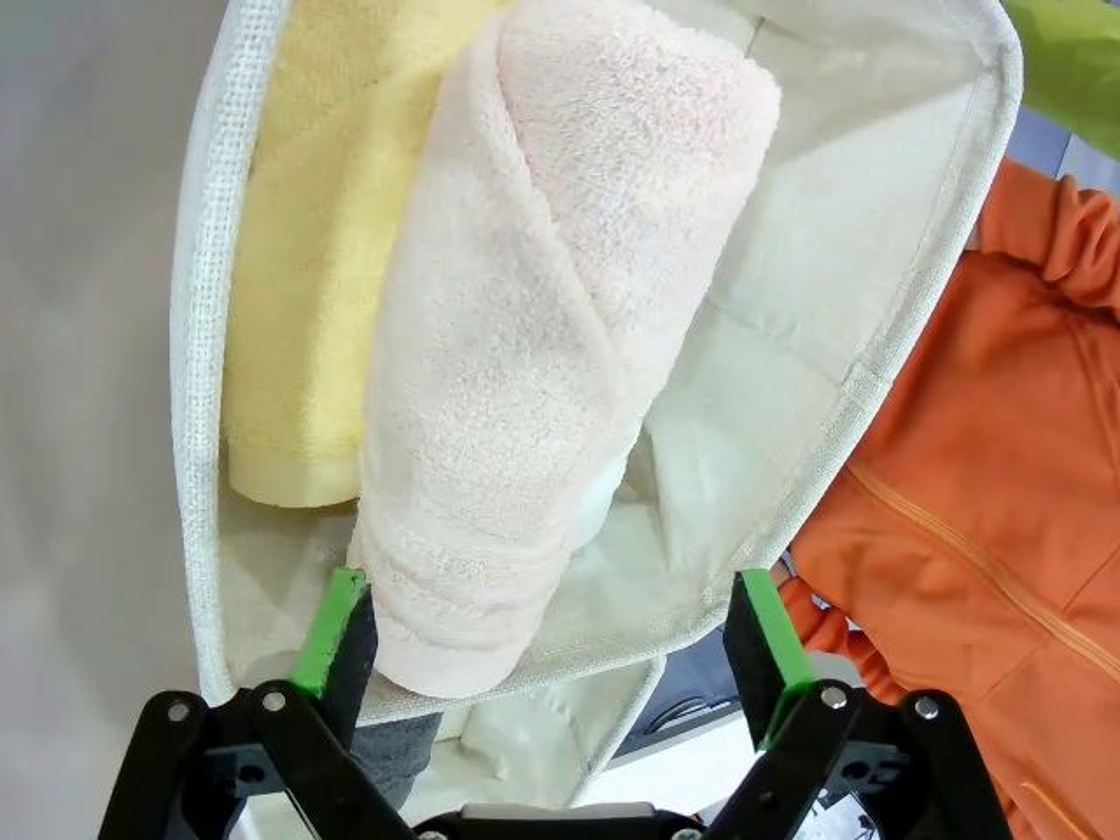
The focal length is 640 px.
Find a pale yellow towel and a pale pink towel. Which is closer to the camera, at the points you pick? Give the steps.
Pale yellow towel: pixel (315, 263), depth: about 16.1 cm
Pale pink towel: pixel (543, 333), depth: about 12.9 cm
Comparison: 12.9 < 16.1
Closer: pale pink towel
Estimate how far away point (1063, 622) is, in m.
0.33
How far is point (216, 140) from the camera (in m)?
0.08
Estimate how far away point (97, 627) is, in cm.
26.4
